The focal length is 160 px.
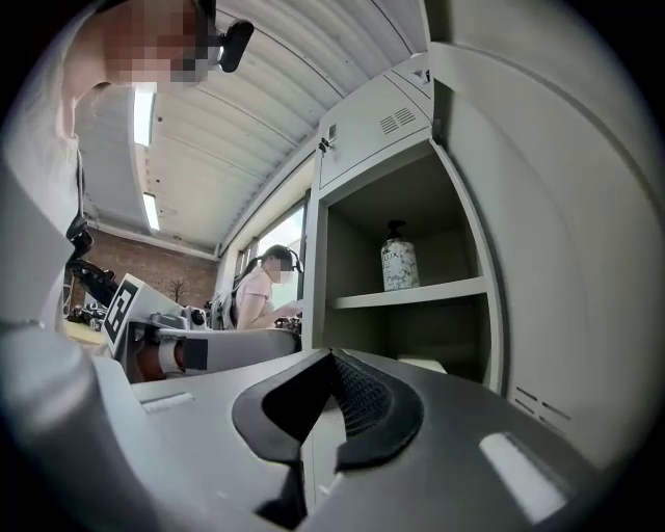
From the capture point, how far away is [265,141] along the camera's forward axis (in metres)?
1.387

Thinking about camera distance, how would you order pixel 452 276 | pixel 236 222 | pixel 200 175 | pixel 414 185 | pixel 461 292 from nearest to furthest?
pixel 461 292
pixel 414 185
pixel 452 276
pixel 200 175
pixel 236 222

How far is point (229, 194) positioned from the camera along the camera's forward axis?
2.045 m

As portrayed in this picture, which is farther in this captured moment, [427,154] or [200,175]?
[200,175]

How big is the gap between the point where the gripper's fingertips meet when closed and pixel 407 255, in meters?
0.250

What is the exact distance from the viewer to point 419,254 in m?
0.537

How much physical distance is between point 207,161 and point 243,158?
1.632 ft

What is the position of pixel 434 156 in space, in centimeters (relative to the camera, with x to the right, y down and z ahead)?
(18.0, -19.8, 21.5)

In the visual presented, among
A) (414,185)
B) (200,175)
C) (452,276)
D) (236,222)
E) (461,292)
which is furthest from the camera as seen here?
(236,222)

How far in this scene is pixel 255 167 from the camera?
170.8 centimetres

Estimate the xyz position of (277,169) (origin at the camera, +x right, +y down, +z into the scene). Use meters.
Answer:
(-0.692, -1.233, 1.728)

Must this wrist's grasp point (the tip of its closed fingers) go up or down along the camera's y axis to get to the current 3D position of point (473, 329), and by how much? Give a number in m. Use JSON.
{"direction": "down", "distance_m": 0.130}

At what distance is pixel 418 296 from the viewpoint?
0.206m

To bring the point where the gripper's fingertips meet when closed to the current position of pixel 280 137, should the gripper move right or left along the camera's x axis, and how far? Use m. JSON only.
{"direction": "left", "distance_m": 0.570}

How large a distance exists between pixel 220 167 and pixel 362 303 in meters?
2.400

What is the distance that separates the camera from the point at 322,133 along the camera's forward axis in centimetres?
42.7

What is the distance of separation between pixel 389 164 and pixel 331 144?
22.1 centimetres

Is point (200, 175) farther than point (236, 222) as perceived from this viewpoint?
No

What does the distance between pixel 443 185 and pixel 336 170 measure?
0.792 ft

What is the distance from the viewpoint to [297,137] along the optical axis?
141.8cm

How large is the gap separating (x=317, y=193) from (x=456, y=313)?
524 millimetres

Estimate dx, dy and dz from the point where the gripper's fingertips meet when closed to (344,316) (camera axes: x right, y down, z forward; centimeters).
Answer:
(3.1, 5.0, 21.8)

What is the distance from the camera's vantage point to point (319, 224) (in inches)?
12.42

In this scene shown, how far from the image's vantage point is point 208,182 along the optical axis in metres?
1.726

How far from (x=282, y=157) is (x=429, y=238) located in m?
1.937

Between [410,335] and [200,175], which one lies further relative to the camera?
[200,175]

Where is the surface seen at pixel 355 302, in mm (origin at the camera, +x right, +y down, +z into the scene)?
(40, 62, 272)
